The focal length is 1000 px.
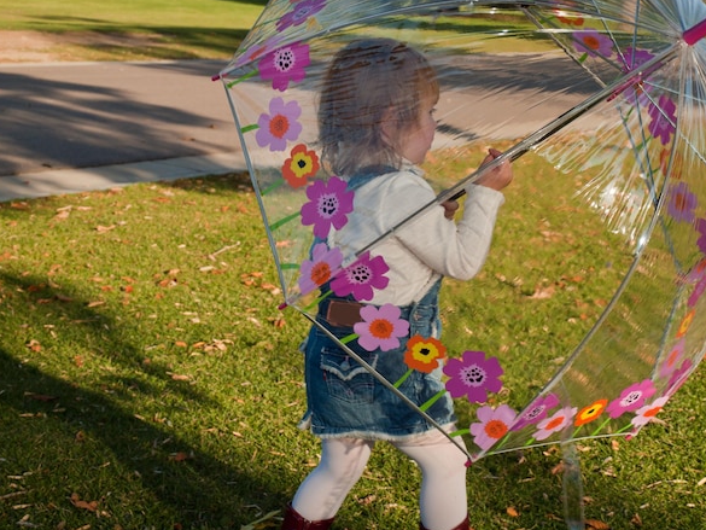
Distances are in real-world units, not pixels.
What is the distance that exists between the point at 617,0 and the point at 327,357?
120 centimetres

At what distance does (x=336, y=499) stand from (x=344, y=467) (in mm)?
124

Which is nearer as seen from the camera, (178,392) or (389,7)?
(389,7)

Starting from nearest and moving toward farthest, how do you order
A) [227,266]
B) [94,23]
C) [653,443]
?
[653,443]
[227,266]
[94,23]

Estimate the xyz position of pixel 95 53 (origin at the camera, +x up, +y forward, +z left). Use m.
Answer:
(3.67, 17.42, 4.47)

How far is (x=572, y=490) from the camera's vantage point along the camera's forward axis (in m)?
3.25

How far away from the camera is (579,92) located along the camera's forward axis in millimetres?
2429

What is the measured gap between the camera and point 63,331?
5163mm

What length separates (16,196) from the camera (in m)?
7.65

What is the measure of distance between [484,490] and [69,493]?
1590mm

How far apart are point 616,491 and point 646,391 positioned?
4.86 feet

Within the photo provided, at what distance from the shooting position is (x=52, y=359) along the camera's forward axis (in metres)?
4.81

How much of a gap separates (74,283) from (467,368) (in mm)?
3870

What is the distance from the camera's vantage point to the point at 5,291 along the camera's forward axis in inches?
221

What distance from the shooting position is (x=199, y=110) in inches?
501

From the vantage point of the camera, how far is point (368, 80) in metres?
2.49

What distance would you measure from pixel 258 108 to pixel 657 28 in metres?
1.05

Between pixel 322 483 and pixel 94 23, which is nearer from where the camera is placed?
pixel 322 483

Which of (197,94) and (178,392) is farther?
(197,94)

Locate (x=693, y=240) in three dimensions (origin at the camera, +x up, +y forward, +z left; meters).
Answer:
(0.06, 2.60, -0.89)

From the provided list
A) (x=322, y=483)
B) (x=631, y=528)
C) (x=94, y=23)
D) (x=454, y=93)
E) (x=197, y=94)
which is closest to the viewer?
(x=454, y=93)

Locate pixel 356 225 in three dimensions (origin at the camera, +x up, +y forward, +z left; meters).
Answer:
(0.10, 2.50, -0.01)

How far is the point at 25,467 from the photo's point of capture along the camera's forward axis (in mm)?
3814
